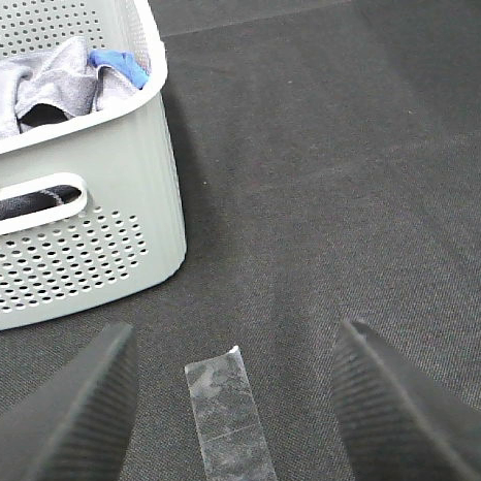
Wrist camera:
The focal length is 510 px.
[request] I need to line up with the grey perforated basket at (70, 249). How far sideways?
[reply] left 11.3 cm
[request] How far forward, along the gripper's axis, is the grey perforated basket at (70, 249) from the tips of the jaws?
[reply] approximately 23.6 cm
